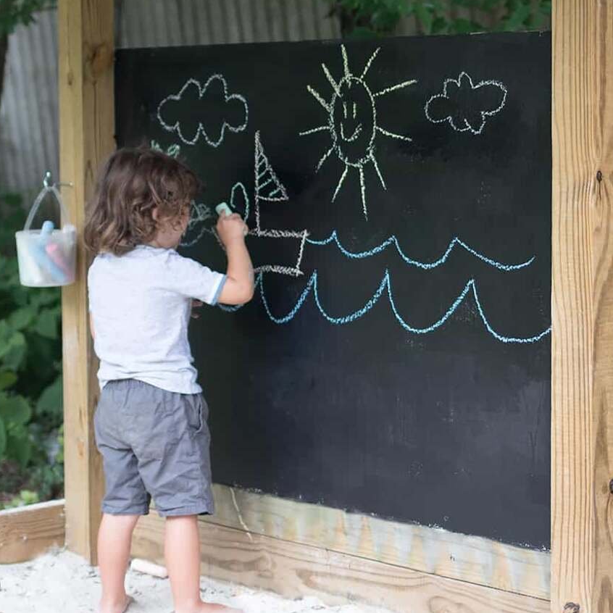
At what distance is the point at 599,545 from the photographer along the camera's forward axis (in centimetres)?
272

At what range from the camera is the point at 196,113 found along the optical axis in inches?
142

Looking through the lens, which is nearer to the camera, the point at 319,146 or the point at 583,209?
the point at 583,209

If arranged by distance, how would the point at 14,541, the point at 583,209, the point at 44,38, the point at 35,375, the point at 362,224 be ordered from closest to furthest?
the point at 583,209
the point at 362,224
the point at 14,541
the point at 35,375
the point at 44,38

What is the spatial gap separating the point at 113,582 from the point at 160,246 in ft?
3.15

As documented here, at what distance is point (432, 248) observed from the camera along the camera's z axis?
3.03m

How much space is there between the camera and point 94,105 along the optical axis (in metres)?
3.74

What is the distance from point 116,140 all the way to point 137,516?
1233mm

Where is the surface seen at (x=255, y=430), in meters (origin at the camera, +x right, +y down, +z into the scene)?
(-0.15, 0.37, 3.50)

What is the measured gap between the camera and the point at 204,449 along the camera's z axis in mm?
3277

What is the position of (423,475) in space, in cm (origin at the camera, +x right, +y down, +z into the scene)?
(31, 44, 309)

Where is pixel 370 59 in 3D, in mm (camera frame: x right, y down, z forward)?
(172, -661, 3143)

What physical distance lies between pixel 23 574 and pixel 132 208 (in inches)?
51.9

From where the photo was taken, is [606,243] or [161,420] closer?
[606,243]

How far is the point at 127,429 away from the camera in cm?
324

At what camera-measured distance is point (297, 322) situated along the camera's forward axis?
132 inches

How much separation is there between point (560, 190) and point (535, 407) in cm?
53

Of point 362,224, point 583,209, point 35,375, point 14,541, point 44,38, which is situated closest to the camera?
point 583,209

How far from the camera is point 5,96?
8.41 meters

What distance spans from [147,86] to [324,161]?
781 millimetres

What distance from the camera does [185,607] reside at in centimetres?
319

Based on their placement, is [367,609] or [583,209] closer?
[583,209]

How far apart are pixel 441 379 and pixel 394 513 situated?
404mm
